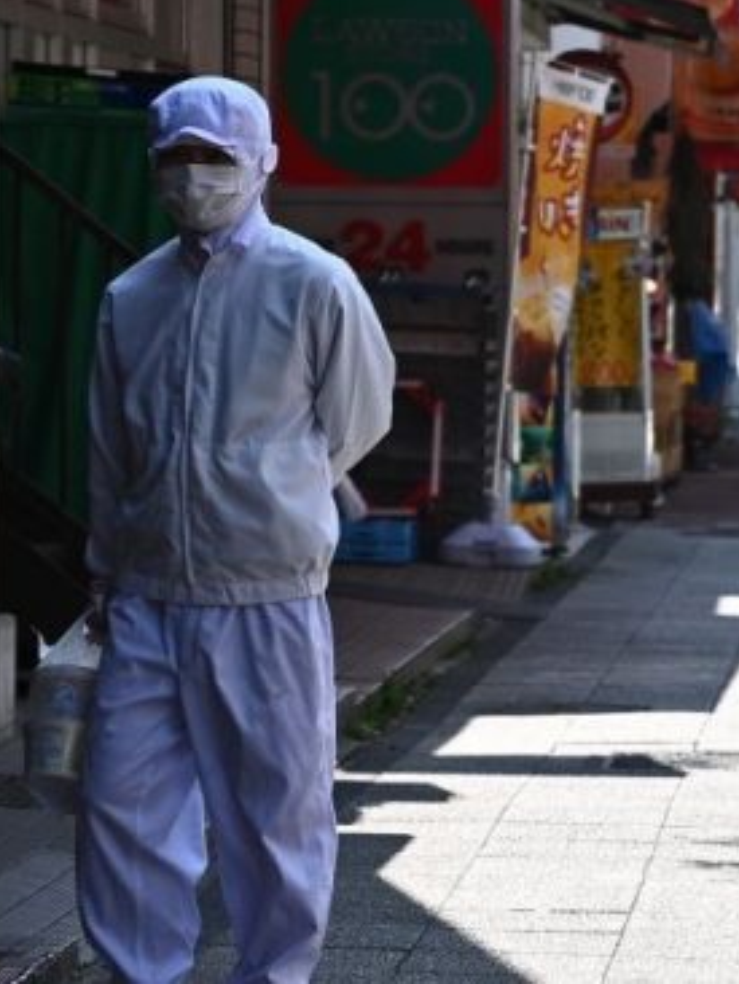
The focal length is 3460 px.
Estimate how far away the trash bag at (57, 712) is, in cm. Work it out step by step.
Edge pixels: (83, 614), (48, 807)
Physical size: about 38.1 cm
Size in the image = sqrt((83 - 48)^2 + (807 - 614)^2) = 196 px
Distance from the camera = focal length * physical size / size in the image = 3460 * 38.1 / 196 = 672.6 cm
